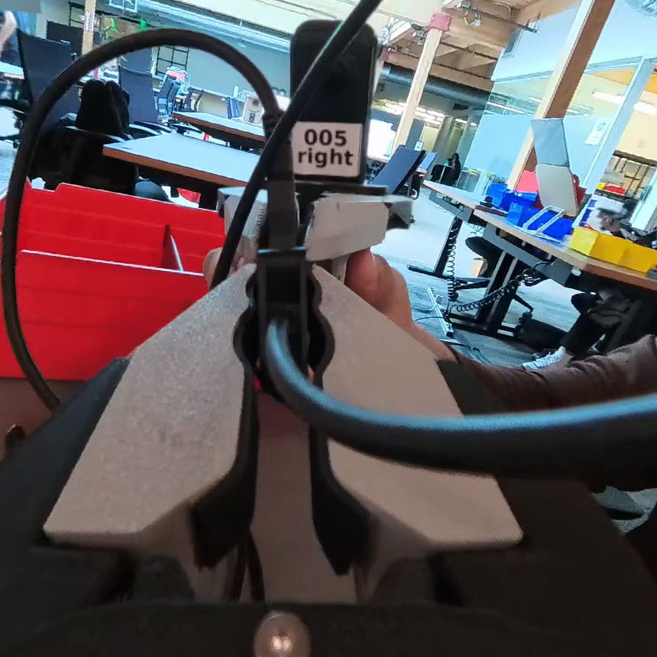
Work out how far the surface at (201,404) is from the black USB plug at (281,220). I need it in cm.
They're about 5.5 cm apart.
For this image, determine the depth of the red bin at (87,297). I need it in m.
I'd say 0.307 m.
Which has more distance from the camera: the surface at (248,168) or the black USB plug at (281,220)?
The surface at (248,168) is further.
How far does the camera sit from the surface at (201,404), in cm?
I'd estimate 8.3 cm.
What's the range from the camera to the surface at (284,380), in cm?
Maybe 8.6 cm.
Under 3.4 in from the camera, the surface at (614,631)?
Yes
